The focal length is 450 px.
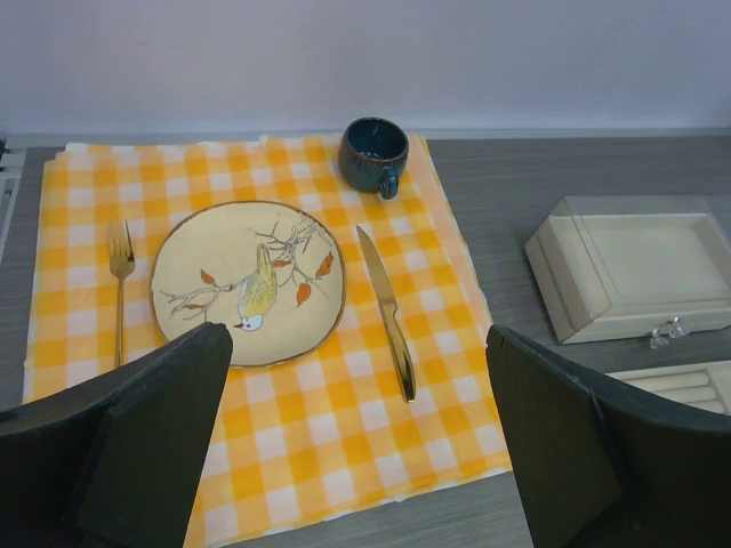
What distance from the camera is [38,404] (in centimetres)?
8.1

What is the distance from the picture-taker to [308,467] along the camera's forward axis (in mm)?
394

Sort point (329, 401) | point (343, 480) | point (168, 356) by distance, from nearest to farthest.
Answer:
point (168, 356) < point (343, 480) < point (329, 401)

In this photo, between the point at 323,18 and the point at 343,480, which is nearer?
the point at 343,480

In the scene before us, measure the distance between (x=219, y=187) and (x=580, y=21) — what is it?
492mm

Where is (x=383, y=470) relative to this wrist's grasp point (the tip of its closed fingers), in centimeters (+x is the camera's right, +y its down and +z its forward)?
(1.8, 15.7, 25.2)

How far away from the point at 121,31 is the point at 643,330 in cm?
65.6

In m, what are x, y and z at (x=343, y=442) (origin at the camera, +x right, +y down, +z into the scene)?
(-0.022, 0.152, 0.410)

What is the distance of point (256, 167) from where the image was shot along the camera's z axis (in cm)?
55.9

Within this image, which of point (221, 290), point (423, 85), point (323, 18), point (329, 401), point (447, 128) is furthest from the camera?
point (447, 128)

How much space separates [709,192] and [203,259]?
747mm

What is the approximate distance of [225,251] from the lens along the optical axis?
484 millimetres

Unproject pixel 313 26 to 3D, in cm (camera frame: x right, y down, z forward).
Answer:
(-6.0, -28.0, 50.0)

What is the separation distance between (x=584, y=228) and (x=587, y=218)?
0.058 meters

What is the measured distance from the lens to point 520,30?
1.810 feet

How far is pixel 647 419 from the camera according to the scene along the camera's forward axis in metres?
0.069

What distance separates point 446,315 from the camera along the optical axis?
49.6cm

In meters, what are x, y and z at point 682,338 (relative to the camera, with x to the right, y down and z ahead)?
(0.384, 0.076, 0.539)

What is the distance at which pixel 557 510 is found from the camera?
0.313ft

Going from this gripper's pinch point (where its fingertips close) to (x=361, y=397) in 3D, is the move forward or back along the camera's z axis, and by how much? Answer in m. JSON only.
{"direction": "forward", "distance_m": 0.286}

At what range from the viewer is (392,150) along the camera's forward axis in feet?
1.854

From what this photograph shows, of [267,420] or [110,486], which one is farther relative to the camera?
[267,420]

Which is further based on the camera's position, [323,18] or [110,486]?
[323,18]

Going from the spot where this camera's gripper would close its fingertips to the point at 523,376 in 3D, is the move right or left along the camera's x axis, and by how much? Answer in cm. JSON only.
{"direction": "right", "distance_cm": 4.4}

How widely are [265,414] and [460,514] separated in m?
0.198

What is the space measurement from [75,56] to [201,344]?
515mm

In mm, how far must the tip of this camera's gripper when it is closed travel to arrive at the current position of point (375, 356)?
317
